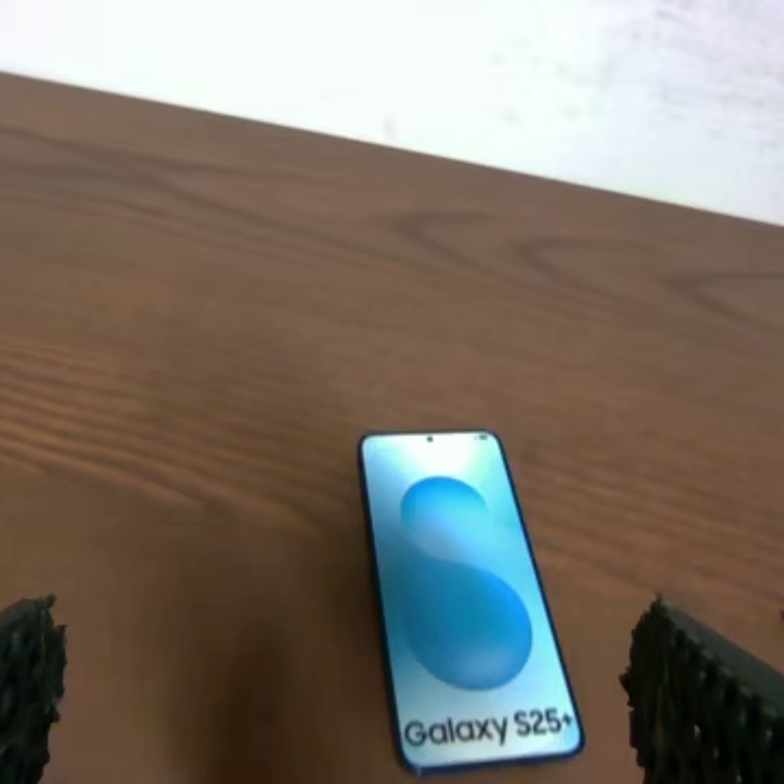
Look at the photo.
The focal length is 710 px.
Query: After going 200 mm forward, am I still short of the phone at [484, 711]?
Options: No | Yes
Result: No
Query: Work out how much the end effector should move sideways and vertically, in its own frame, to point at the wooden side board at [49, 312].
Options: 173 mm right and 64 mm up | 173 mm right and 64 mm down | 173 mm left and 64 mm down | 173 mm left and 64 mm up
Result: 173 mm left and 64 mm down
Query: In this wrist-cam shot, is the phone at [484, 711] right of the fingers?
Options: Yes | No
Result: Yes
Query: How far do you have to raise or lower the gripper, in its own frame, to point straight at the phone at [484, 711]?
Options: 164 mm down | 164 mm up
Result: 164 mm down
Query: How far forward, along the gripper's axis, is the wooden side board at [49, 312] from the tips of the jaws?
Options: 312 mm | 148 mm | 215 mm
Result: 312 mm
